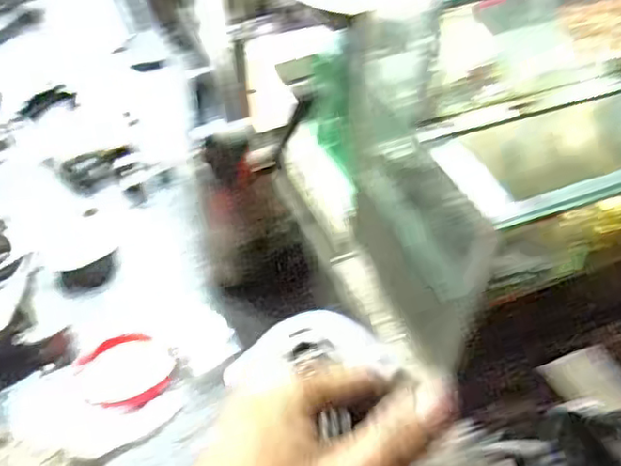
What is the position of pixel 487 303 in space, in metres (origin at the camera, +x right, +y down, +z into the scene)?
(0.150, 0.060, 0.539)

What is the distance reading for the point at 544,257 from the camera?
1.814ft

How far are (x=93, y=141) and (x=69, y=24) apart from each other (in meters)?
0.431

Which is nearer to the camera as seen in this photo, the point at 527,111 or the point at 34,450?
the point at 527,111

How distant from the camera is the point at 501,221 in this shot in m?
0.452

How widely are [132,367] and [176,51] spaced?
2.302 ft

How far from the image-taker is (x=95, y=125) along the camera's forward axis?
1.015 metres

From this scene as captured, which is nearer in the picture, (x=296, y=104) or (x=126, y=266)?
(x=126, y=266)

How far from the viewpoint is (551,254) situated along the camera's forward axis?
55.4 centimetres

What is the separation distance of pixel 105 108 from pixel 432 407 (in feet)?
3.072

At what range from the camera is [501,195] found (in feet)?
1.561

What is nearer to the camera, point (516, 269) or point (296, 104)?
point (516, 269)

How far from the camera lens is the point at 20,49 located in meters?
1.189

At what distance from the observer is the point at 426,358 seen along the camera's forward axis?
68.2 centimetres

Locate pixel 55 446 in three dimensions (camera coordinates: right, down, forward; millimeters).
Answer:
(-249, 209, 619)

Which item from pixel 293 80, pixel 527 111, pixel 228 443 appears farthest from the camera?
pixel 293 80

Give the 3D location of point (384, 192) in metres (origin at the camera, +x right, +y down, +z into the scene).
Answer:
(0.074, -0.041, 0.634)

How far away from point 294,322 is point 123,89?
0.681 metres

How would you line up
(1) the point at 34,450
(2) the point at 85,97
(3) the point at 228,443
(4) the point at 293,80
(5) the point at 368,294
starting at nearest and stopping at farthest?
(3) the point at 228,443 → (1) the point at 34,450 → (5) the point at 368,294 → (4) the point at 293,80 → (2) the point at 85,97

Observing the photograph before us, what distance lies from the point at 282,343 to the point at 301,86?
1.647 ft

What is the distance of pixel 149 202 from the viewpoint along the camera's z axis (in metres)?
0.891

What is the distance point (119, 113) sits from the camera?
103.7 cm

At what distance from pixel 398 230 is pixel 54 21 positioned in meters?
1.008
